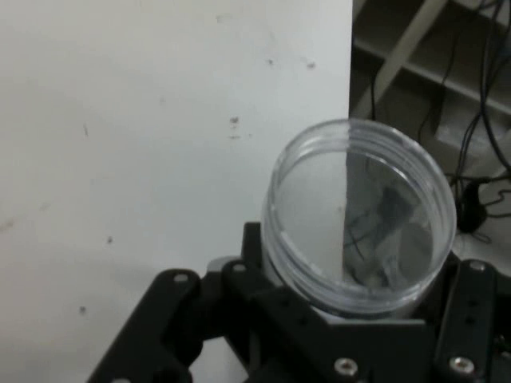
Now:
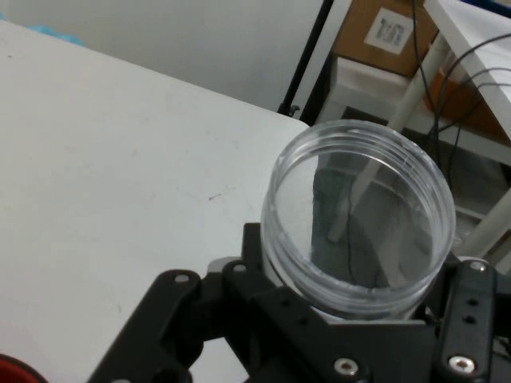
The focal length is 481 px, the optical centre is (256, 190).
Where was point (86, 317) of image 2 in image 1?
[35, 134]
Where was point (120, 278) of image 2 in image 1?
[87, 91]
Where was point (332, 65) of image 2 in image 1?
out of view
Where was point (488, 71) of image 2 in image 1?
out of view
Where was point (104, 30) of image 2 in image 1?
out of view
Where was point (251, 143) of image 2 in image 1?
out of view
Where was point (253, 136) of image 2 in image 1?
out of view
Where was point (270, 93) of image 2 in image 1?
out of view
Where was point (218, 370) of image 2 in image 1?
[223, 219]
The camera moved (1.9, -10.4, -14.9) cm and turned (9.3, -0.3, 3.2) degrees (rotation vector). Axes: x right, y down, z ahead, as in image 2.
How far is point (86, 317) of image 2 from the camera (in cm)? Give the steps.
In image 1: (35, 134)
Lens distortion: small
Without the rotation = (35, 134) rotated by (-9.3, 0.3, -3.2) degrees = (38, 225)
Disparity in y = 225 - 317 = -92 px
Pixels from centre = 225 - 190 = 35 px
Depth = (focal length * move down - pixels from centre * move ahead) / disparity = (481 * (-10.4) - 35 * (-14.9)) / (-92) = (-5002.4 - (-521.5)) / (-92) = -4480.9 / (-92) = 48.7 cm
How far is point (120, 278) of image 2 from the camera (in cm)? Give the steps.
In image 1: (87, 91)
Lens distortion: small
Without the rotation = (87, 91) rotated by (-9.3, 0.3, -3.2) degrees = (90, 180)
Disparity in y = 180 - 278 = -98 px
Pixels from centre = 180 - 190 = -10 px
Depth = (focal length * move down - pixels from centre * move ahead) / disparity = (481 * (-10.4) - (-10) * (-14.9)) / (-98) = (-5002.4 - 149) / (-98) = -5151.4 / (-98) = 52.6 cm
